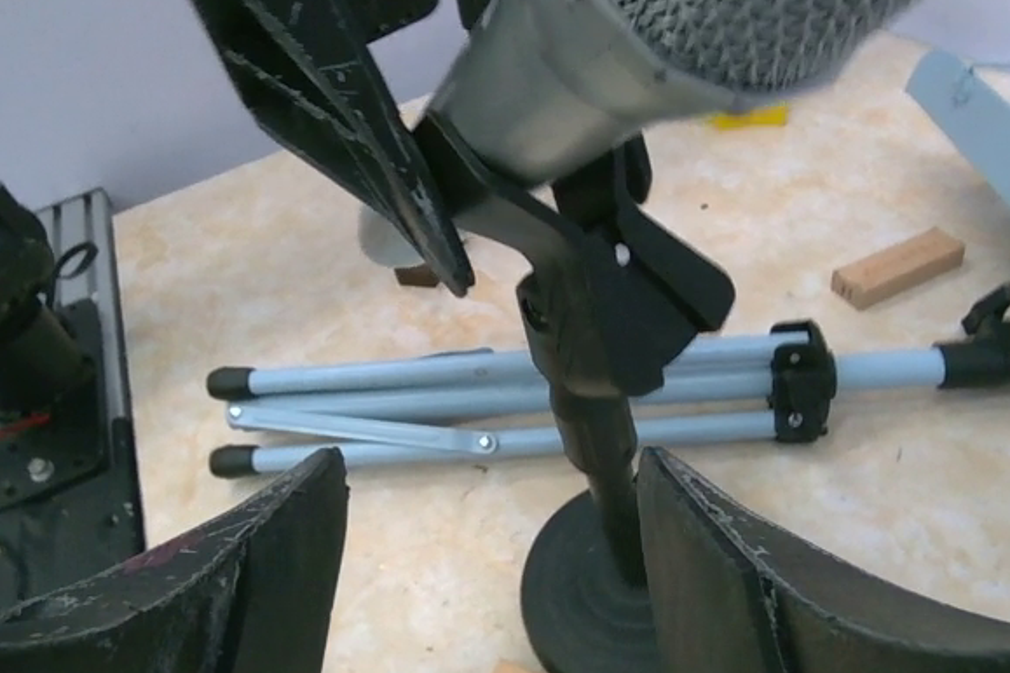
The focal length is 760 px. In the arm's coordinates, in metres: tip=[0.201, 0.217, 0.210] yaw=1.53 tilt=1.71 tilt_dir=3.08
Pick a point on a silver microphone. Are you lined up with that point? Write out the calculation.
Silver microphone: at (639, 33)
Going straight down, the gripper lands: below the picture
Gap right in the picture ≈ 0.036 m
Gap up in the picture ≈ 0.032 m
Picture right, in the arm's axes = (cos(yaw), sin(yaw)) = (cos(1.53), sin(1.53)) = (0.041, 0.999)
Picture up, in the arm's axes = (-sin(yaw), cos(yaw)) = (-0.999, 0.041)
Move = gap right × picture right + gap up × picture up = 0.036 × (0.041, 0.999) + 0.032 × (-0.999, 0.041) = (-0.030, 0.037) m
Goal = tip + move = (0.201, 0.217) + (-0.030, 0.037) = (0.171, 0.254) m
Distance to move = √((-0.030)² + 0.037²) = 0.048 m
Lined up (within 0.02 m)? 0.048 ≥ 0.02, so no
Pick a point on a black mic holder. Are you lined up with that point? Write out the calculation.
Black mic holder: at (623, 295)
Going straight down, the gripper lands: below the picture
Gap right in the picture ≈ 0.032 m
Gap up in the picture ≈ 0.065 m
Picture right, in the arm's axes = (cos(yaw), sin(yaw)) = (cos(1.53), sin(1.53)) = (0.041, 0.999)
Picture up, in the arm's axes = (-sin(yaw), cos(yaw)) = (-0.999, 0.041)
Move = gap right × picture right + gap up × picture up = 0.032 × (0.041, 0.999) + 0.065 × (-0.999, 0.041) = (-0.064, 0.035) m
Goal = tip + move = (0.201, 0.217) + (-0.064, 0.035) = (0.137, 0.252) m
Distance to move = √((-0.064)² + 0.035²) = 0.073 m
Lined up (within 0.02 m)? 0.073 ≥ 0.02, so no
